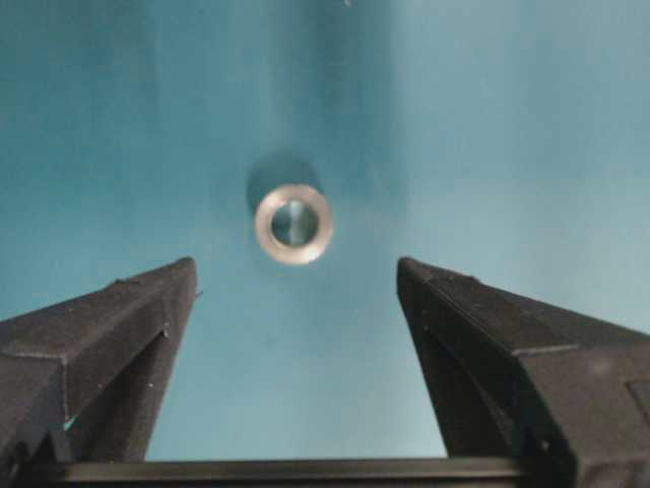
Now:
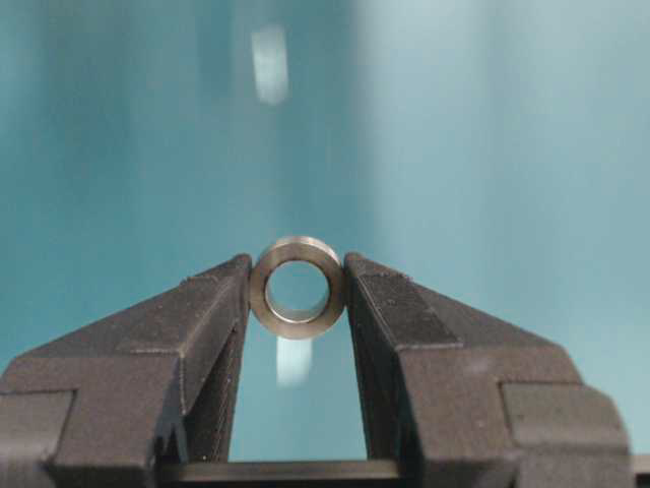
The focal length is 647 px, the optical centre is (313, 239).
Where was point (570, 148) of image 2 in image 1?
out of view
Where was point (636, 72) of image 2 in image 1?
out of view
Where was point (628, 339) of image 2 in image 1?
[637, 188]
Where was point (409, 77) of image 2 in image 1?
out of view
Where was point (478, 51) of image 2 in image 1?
out of view
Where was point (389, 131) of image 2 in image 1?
out of view
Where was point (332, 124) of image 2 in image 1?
out of view
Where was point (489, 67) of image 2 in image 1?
out of view
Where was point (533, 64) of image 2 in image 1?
out of view
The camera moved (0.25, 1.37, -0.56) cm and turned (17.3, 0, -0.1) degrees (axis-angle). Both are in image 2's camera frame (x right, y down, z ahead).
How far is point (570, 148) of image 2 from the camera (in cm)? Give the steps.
Same point in image 1: out of view, so can't triangulate
Depth: about 21.3 cm
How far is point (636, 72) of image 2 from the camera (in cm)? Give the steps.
Same point in image 1: out of view, so can't triangulate
Depth: about 21.6 cm
